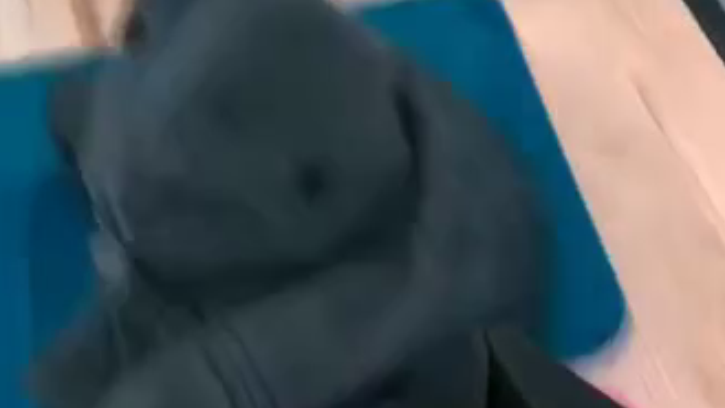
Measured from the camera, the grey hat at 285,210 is 23 centimetres away.
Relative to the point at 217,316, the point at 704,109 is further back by 16 centimetres.
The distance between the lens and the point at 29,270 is 34 centimetres.
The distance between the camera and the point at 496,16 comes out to 34 centimetres.
